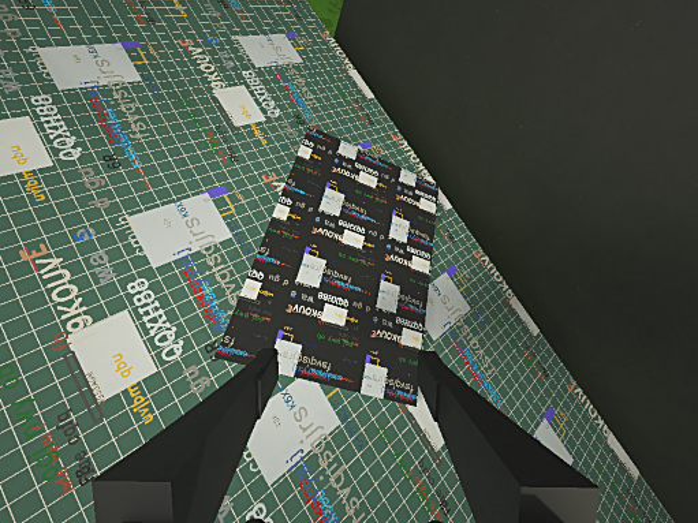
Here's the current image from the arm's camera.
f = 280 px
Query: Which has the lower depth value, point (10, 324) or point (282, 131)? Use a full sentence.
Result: Point (10, 324) and point (282, 131) differ in depth, and the closer of them is point (10, 324).
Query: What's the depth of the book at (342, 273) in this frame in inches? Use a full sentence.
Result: The image puts the book at (342, 273) at a depth of 9.8 in.
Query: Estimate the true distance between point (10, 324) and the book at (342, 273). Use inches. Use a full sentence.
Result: From point (10, 324) to the book at (342, 273) it is 8.7 in.
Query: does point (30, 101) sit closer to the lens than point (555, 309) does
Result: Yes.
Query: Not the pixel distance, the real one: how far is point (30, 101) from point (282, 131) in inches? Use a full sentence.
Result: Measured point to point, point (30, 101) and point (282, 131) are 7.7 in apart.
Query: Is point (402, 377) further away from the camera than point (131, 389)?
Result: Yes.
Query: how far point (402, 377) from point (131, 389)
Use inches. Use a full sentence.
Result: A straight line from point (402, 377) to point (131, 389) would be 7.7 in long.
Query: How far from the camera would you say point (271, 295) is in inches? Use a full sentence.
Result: In camera coordinates, point (271, 295) has a depth of 8.7 in.
